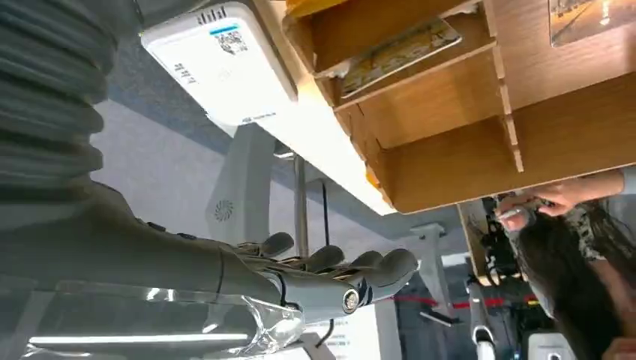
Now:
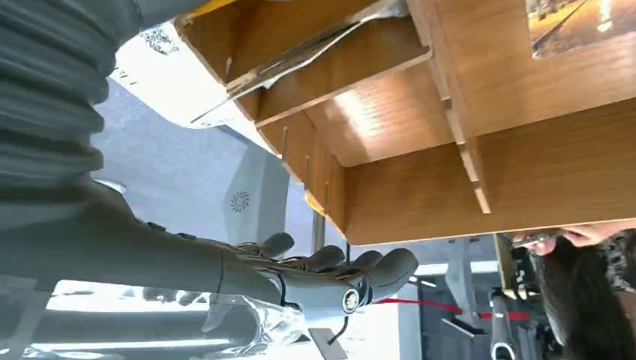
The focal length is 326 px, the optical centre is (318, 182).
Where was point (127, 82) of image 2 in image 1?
[186, 81]
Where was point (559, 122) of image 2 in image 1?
[567, 98]
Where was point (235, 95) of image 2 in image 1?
[322, 83]
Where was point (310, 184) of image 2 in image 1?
[369, 161]
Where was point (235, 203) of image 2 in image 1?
[218, 212]
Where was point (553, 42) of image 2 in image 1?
[567, 34]
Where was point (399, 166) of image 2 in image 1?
[435, 144]
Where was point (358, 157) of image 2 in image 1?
[398, 140]
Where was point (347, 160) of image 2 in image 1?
[388, 143]
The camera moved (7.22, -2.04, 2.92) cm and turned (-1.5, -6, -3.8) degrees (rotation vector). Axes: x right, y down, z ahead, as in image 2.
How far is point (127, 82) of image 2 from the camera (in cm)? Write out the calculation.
Same point in image 1: (186, 81)
Lens distortion: small
With the camera's turn undone = (186, 81) rotated by (1.5, 6, 3.8) degrees = (230, 68)
Parallax in x = 230 - 127 = 103 px
Pixels from centre = 230 - 318 = -88 px
Depth = (focal length × move right - pixels from centre × move ahead) / parallax = (326 × 7.22 - (-88) × 2.92) / 103 = (2353.72 - (-256.96)) / 103 = 2610.68 / 103 = 25.3 cm
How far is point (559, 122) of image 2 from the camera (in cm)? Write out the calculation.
Same point in image 1: (567, 98)
Lens distortion: small
With the camera's turn undone = (567, 98) rotated by (1.5, 6, 3.8) degrees = (634, 100)
Parallax in x = 634 - 559 = 75 px
Pixels from centre = 634 - 318 = 316 px
Depth = (focal length × move right - pixels from centre × move ahead) / parallax = (326 × 7.22 - 316 × 2.92) / 75 = (2353.72 - 922.72) / 75 = 1431 / 75 = 19.1 cm
